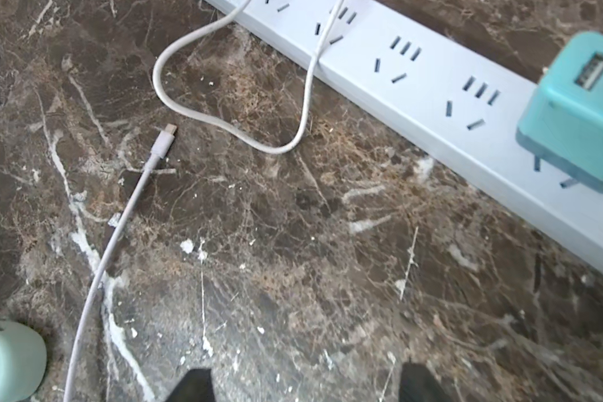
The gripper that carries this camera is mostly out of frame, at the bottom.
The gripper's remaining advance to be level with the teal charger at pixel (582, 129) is 5.4 centimetres.
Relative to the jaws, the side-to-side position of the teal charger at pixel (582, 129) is 8.8 centimetres to the right.
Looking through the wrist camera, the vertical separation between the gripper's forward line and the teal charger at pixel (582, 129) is 4.3 centimetres up.
